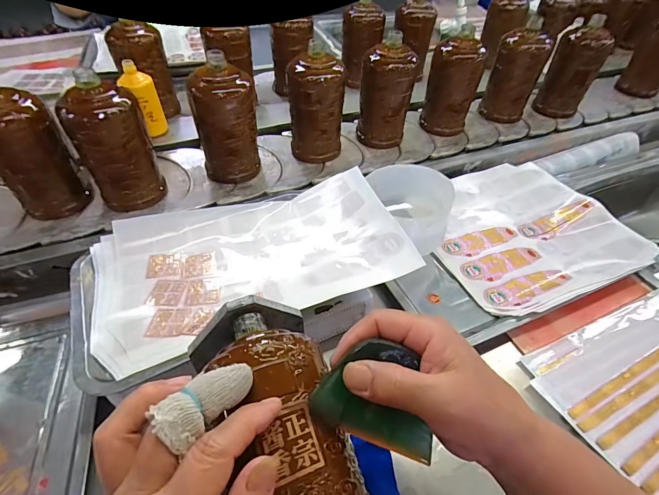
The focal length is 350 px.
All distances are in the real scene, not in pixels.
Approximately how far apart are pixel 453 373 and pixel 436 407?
2.2 cm

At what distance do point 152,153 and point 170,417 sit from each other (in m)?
0.437

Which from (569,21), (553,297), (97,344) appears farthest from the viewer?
(569,21)

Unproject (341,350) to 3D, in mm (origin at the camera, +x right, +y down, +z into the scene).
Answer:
(8, 66, 227)

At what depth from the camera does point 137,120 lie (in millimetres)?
459

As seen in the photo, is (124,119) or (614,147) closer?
(124,119)

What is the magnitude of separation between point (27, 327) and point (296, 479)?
41.2 cm

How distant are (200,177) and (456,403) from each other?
1.703ft

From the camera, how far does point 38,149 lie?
44.1cm

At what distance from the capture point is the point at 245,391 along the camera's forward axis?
0.200 metres

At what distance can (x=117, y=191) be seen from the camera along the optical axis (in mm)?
496

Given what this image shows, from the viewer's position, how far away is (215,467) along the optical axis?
0.165m

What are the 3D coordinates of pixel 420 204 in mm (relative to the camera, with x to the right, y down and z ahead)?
(129, -61, 500)

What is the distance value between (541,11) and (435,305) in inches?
37.86

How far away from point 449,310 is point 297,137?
14.87 inches

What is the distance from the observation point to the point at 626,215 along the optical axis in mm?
726

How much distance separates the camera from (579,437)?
331 mm

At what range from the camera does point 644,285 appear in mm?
474

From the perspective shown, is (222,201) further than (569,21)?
No

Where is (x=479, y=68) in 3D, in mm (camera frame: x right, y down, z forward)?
(262, -312, 616)

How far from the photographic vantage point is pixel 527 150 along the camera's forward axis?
684mm

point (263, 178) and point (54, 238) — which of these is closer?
point (54, 238)

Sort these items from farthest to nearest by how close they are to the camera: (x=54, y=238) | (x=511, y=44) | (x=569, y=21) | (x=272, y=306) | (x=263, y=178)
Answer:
1. (x=569, y=21)
2. (x=511, y=44)
3. (x=263, y=178)
4. (x=54, y=238)
5. (x=272, y=306)
